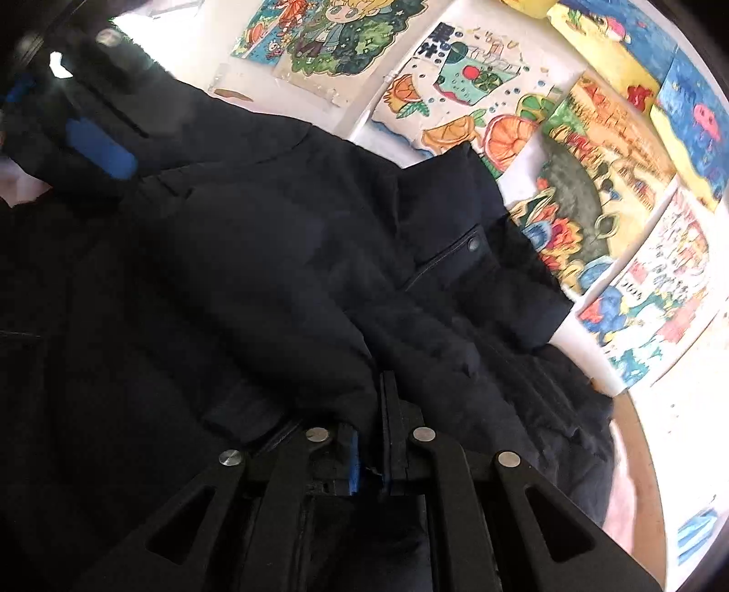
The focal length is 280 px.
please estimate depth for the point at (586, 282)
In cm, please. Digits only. 38.1
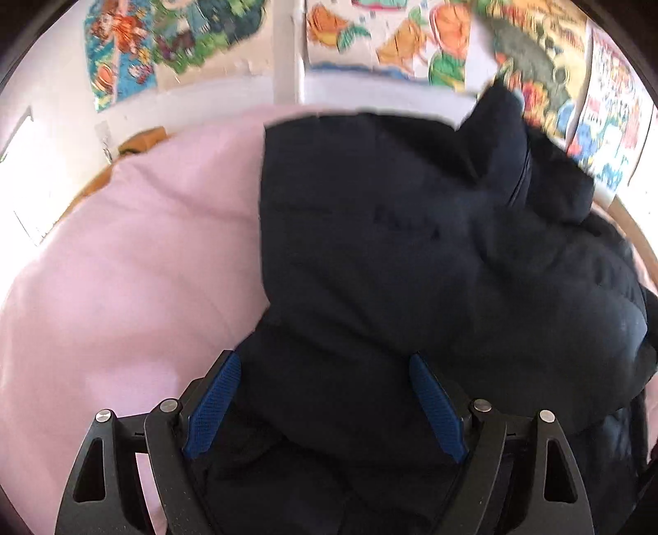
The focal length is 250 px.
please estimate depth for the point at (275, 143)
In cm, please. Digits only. 18.1
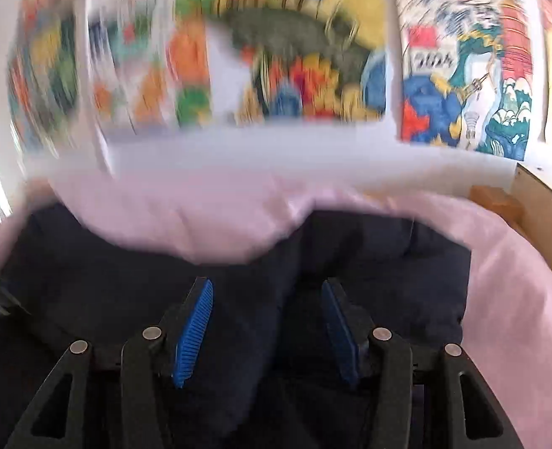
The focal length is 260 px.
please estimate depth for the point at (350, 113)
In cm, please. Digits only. 33.3
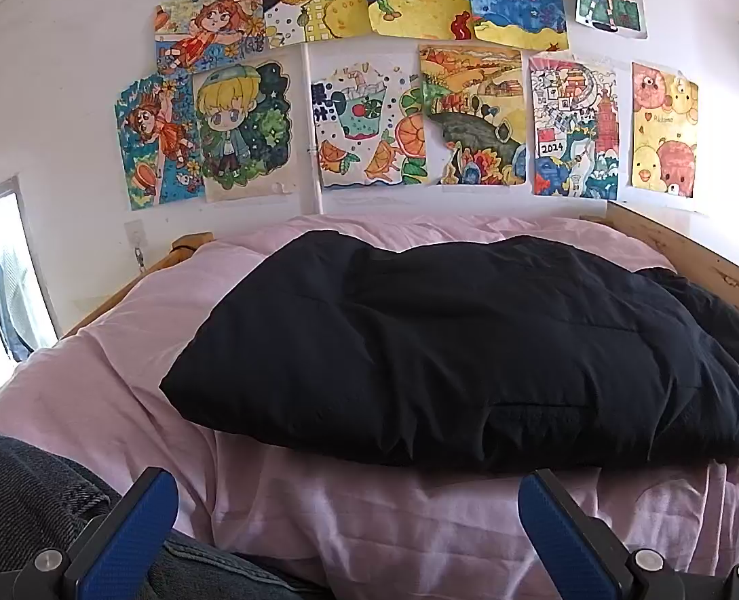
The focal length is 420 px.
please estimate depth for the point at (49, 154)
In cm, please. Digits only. 95.4
